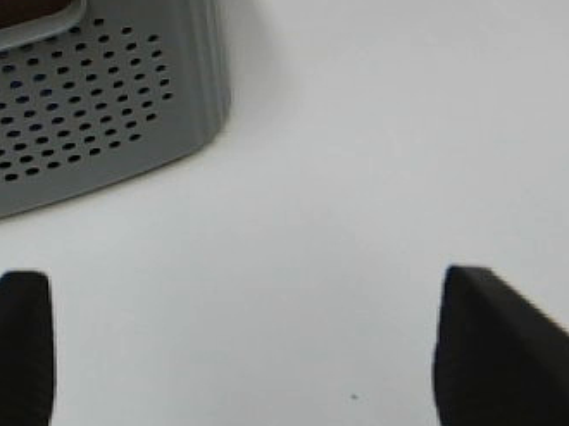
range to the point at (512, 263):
16.0 inches
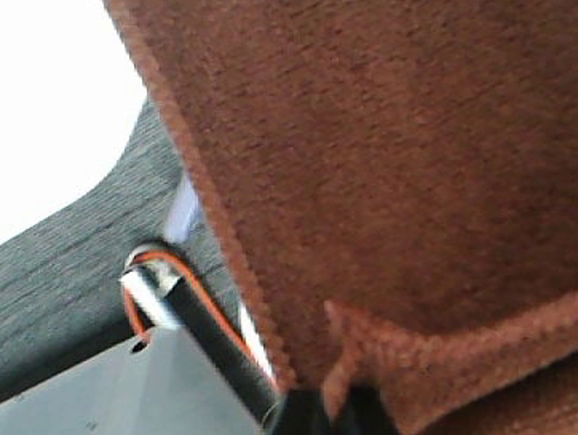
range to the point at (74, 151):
9.6 inches
